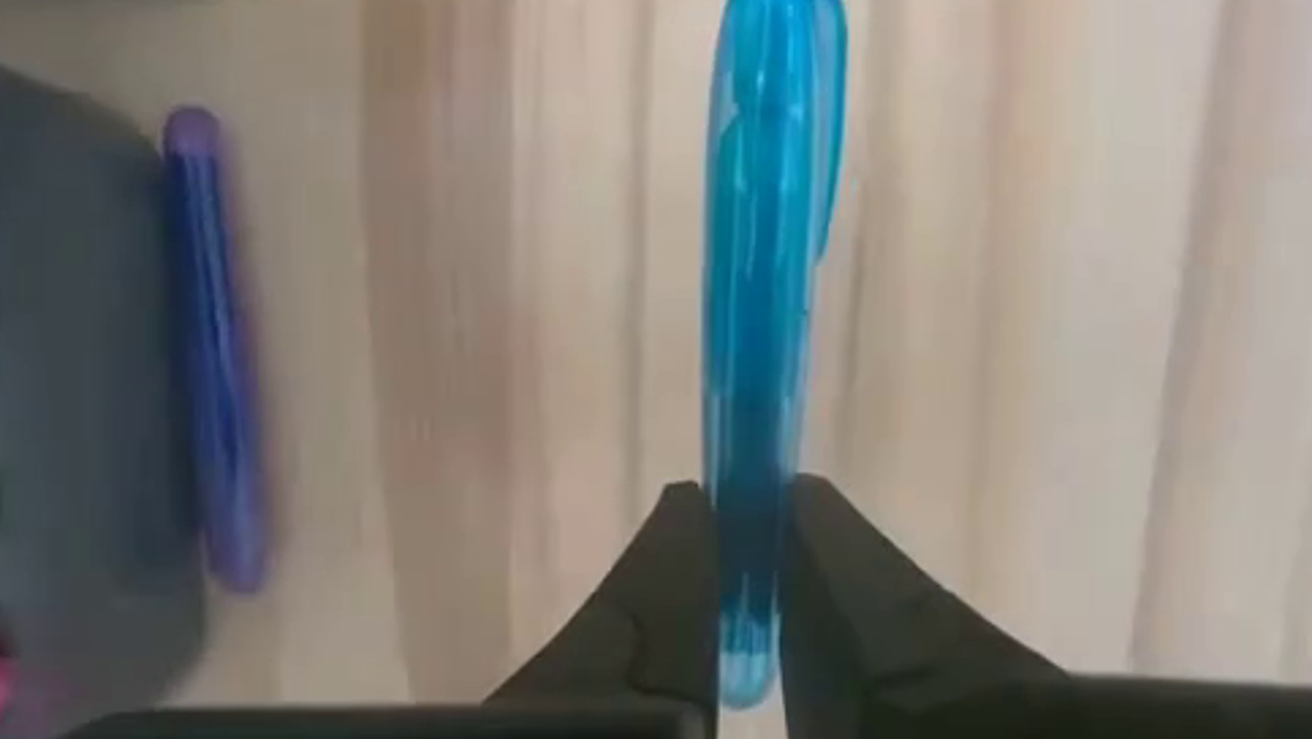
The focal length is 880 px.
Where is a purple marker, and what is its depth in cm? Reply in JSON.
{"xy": [210, 332], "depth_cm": 16.3}
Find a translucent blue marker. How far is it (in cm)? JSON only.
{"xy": [783, 23], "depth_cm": 9.4}
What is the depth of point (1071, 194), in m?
0.15
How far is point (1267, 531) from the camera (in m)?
0.16
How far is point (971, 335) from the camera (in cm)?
15.9
